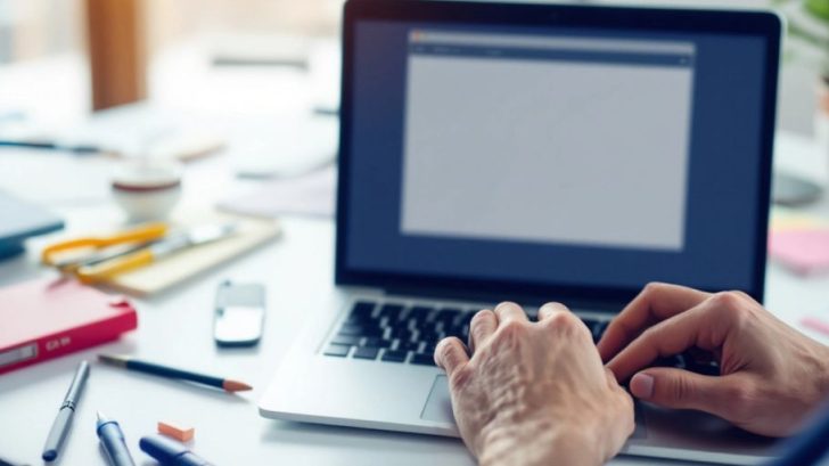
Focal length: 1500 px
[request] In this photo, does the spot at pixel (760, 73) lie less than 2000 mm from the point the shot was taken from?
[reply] Yes
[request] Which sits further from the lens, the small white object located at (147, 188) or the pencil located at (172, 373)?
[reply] The small white object
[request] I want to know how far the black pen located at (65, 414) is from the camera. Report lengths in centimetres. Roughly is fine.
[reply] 104 cm
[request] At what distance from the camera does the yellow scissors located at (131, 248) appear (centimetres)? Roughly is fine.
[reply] 132 cm
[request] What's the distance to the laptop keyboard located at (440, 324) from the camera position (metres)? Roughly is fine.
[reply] 1.17 m
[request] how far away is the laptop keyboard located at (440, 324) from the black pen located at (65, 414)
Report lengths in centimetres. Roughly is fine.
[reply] 30 cm
